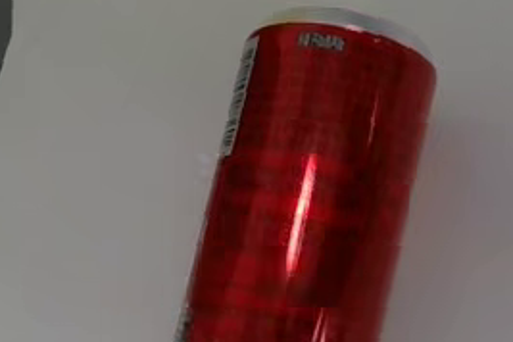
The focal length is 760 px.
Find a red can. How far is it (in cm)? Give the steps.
Location: (298, 252)
Endpoints: (210, 198), (399, 242)
Size in the image = √((399 - 210)² + (242 - 198)²) = 194 px
True size ≈ 4.8 cm
Depth = focal length · true size / size in the image = 760 · 4.8 / 194 = 18.8 cm
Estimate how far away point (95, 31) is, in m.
0.28
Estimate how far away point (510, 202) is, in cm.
19.9
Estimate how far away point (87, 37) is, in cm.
28.7
